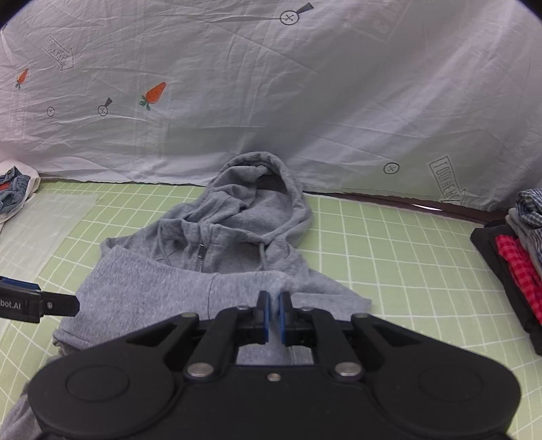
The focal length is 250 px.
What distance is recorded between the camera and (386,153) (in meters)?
0.367

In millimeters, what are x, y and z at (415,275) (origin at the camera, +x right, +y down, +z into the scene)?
(195, 57, 315)

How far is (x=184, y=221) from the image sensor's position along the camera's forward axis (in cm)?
28.6

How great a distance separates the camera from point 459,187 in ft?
1.253

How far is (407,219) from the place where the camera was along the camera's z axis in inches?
16.32

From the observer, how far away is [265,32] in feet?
0.939

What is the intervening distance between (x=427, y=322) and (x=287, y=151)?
13.60 inches

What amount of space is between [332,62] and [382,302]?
1.109ft

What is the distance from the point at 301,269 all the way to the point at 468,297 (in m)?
0.256

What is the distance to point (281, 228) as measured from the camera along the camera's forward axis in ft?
1.051

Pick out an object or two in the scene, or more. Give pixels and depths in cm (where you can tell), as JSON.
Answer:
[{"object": "green checked mat", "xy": [407, 257], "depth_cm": 34.1}, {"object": "carrot-print sheet", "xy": [305, 102], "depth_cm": 35.5}, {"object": "grey hoodie", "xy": [217, 271]}]

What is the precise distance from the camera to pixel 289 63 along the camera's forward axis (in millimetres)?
311

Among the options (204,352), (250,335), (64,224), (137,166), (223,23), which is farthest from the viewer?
(137,166)

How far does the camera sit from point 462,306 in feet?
0.893

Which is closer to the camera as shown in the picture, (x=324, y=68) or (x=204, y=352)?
(x=204, y=352)

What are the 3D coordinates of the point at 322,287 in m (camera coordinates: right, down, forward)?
(0.051, 0.058, 0.270)

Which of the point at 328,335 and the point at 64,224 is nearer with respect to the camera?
the point at 328,335

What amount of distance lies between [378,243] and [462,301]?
0.160 m
